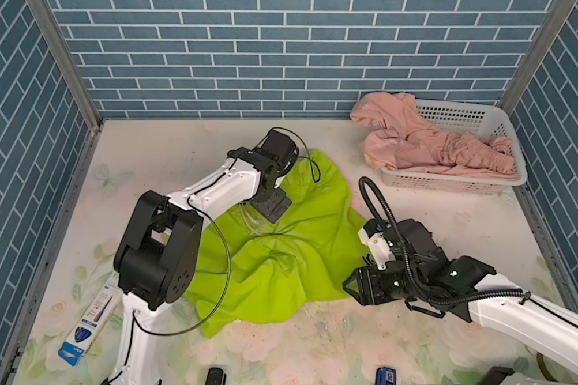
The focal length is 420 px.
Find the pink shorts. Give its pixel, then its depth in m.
(393, 135), 1.102 m
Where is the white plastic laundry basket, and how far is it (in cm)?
(490, 121), 114.9 cm
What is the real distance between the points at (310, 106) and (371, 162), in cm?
32.9
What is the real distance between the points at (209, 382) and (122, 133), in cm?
75.5
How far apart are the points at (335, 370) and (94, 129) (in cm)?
96.0
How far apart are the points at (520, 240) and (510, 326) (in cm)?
53.4
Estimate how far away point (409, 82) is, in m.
1.183
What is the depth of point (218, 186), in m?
0.637
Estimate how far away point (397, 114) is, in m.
1.144
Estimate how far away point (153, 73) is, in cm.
115.9
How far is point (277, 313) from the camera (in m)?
0.824
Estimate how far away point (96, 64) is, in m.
1.139
